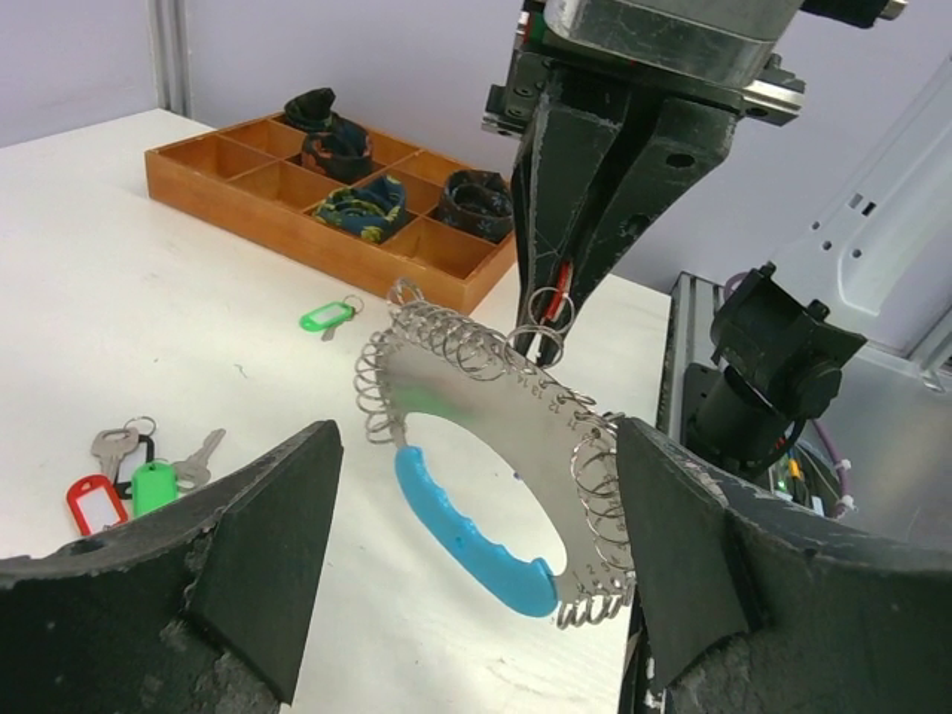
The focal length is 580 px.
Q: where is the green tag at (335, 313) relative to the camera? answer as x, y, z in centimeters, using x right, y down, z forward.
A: [-12.9, -3.7, 49.9]
